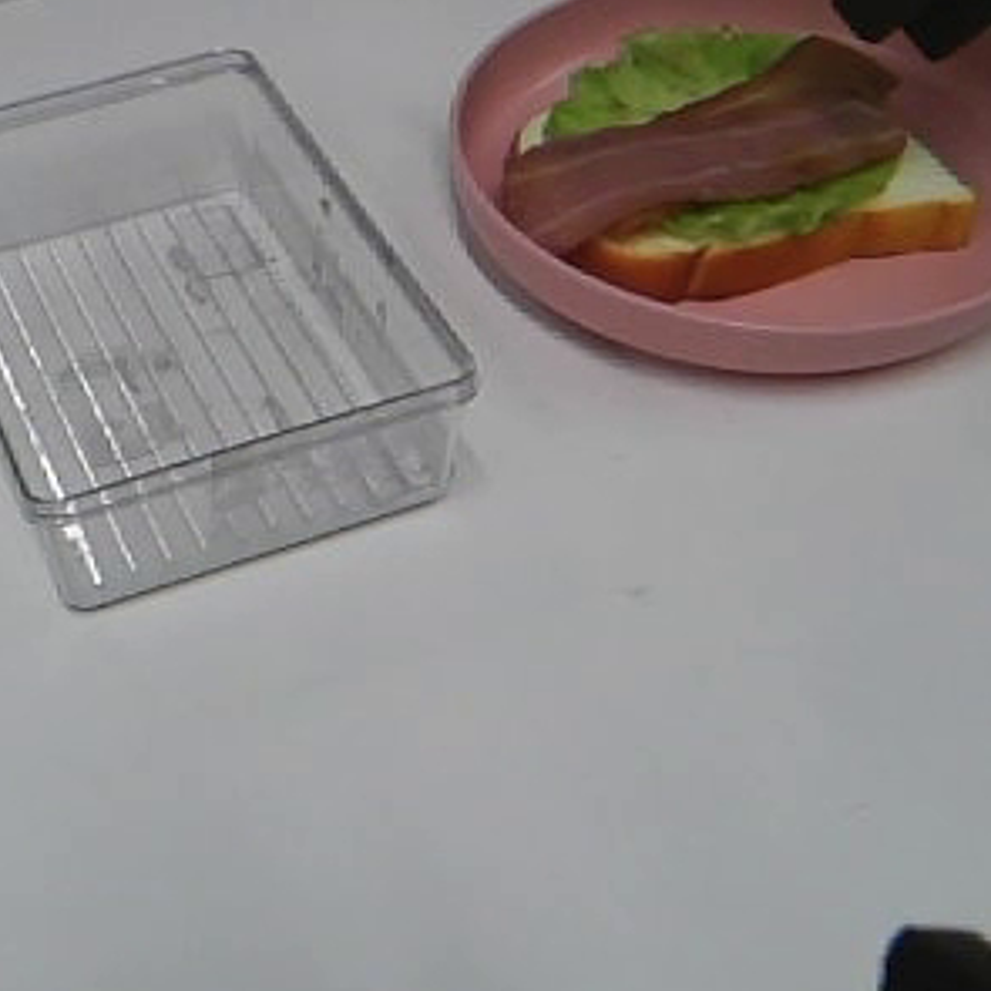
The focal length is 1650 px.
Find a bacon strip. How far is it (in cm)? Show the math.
Location: (801, 122)
Endpoints: (509, 217), (893, 83)
Span in pixels = sqrt((893 - 509)^2 + (217 - 83)^2) = 407 px
True span ≈ 14.0 cm
Depth = focal length * true span / span in pixels = 1650 * 14.0 / 407 = 56.8 cm
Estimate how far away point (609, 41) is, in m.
0.627
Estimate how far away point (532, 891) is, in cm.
40.8
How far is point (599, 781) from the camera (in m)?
0.429
